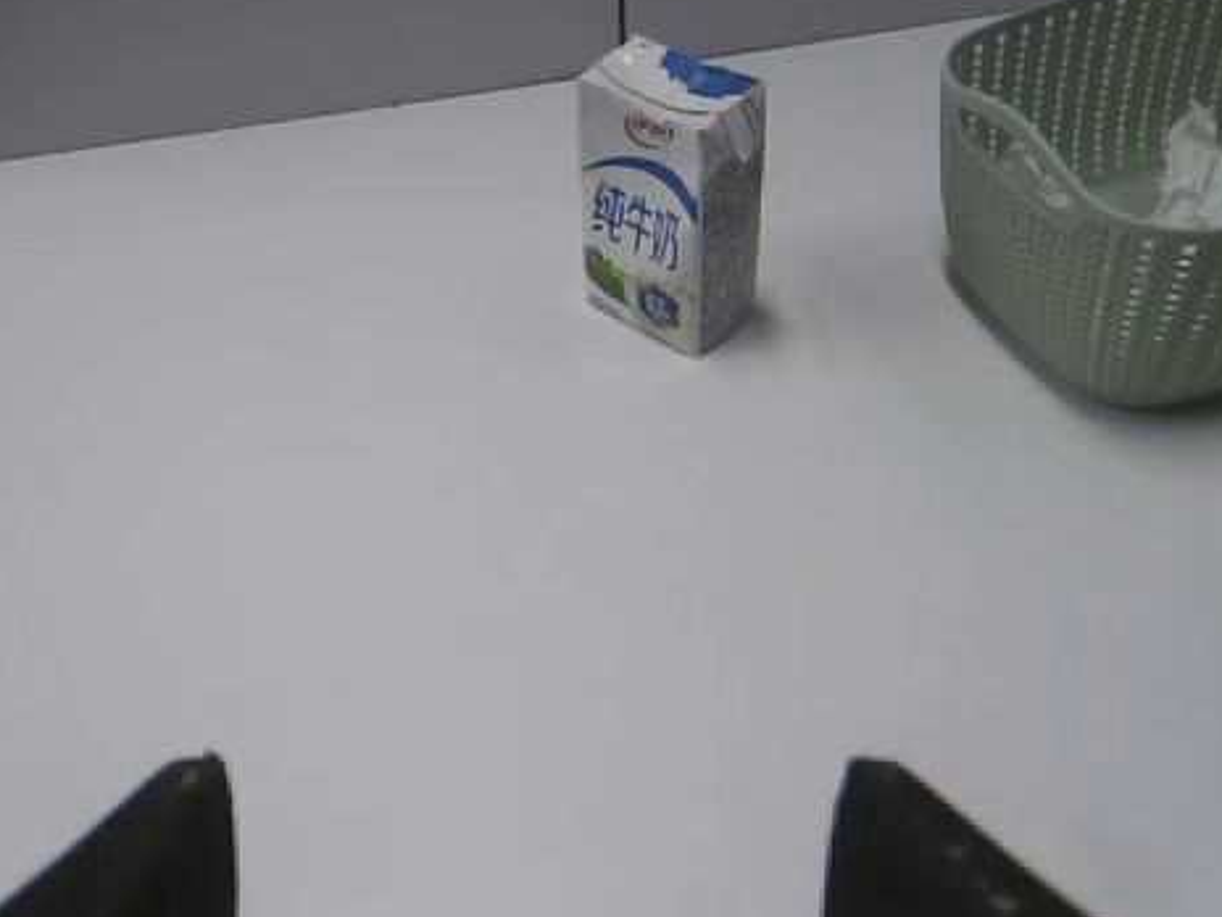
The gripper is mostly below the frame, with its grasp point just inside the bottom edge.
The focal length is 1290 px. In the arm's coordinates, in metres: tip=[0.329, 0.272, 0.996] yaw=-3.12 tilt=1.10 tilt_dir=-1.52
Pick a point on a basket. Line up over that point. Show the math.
Basket: at (1139, 312)
Where the gripper would land: below the picture
Gap right in the picture ≈ 0.189 m
Gap up in the picture ≈ 0.271 m
Picture right, in the arm's axes = (cos(yaw), sin(yaw)) = (cos(-3.12), sin(-3.12)) = (-1.000, -0.022)
Picture up, in the arm's axes = (-sin(yaw), cos(yaw)) = (0.022, -1.000)
Move = gap right * picture right + gap up * picture up = 0.189 * (-1.000, -0.022) + 0.271 * (0.022, -1.000) = (-0.183, -0.275) m
Goal = tip + move = (0.329, 0.272) + (-0.183, -0.275) = (0.146, -0.003) m
Distance to move = sqrt((-0.183)^2 + (-0.275)^2) = 0.330 m
Lined up to begin with (within 0.02 m)? 0.330 >= 0.02, so no
